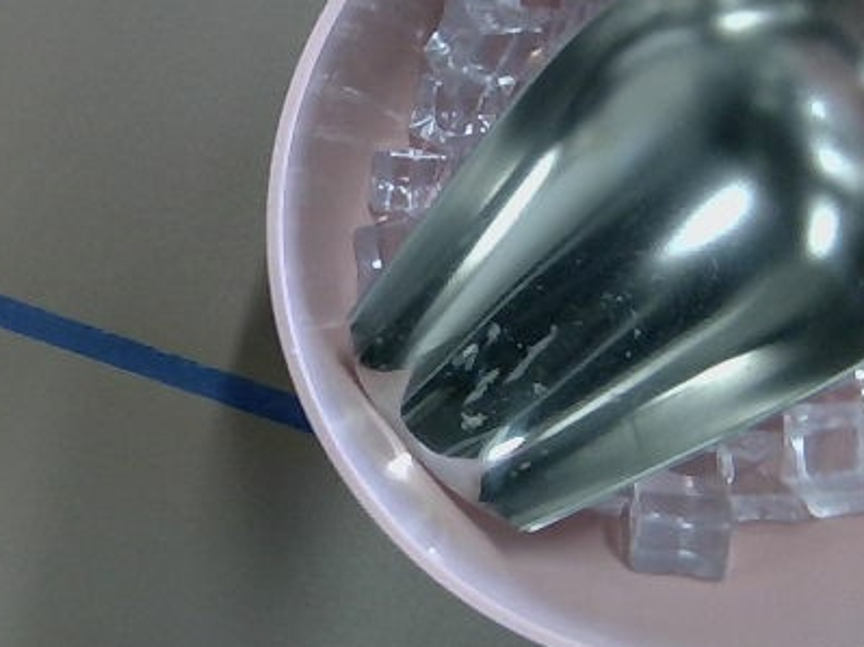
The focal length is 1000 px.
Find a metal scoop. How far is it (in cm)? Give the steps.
Location: (715, 208)
Opposite edges: (622, 2), (816, 389)
Size in the image = sqrt((816 - 622)^2 + (389 - 2)^2) = 433 px
True size: about 10.0 cm
Distance = focal length * true size / size in the image = 1000 * 10.0 / 433 = 23.1 cm
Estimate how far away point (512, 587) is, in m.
0.236
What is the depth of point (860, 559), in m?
0.248
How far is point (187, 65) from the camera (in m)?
0.322
